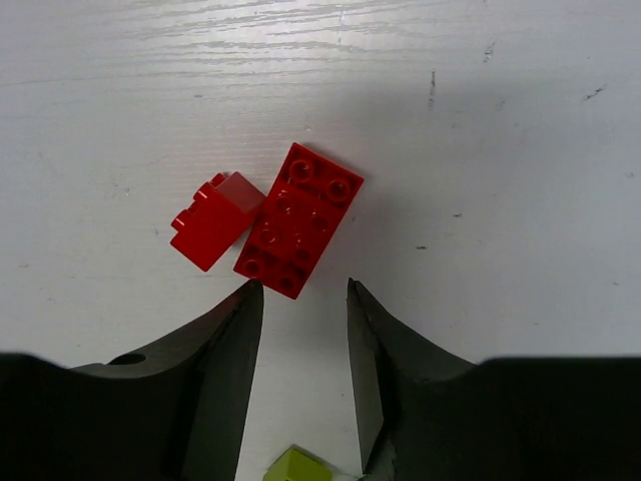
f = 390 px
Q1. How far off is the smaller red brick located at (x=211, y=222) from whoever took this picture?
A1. 15.4 cm.

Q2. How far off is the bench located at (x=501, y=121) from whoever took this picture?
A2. 16.1 cm.

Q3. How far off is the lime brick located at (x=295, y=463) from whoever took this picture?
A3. 22.9 cm.

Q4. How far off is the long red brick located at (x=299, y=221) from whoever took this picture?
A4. 16.3 cm.

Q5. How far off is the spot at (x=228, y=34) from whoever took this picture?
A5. 15.5 cm.

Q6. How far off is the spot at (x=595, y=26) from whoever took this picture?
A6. 14.6 cm.

